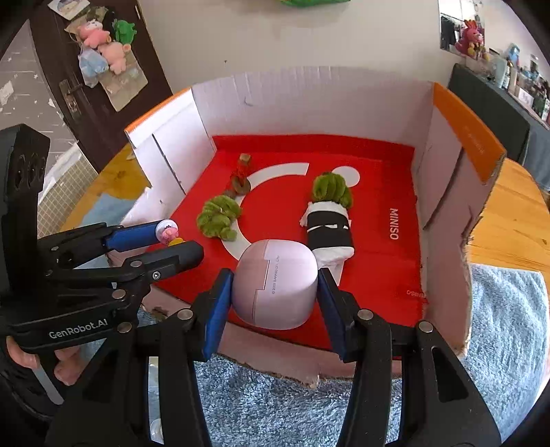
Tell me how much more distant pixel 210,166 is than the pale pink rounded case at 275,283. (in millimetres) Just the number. 156
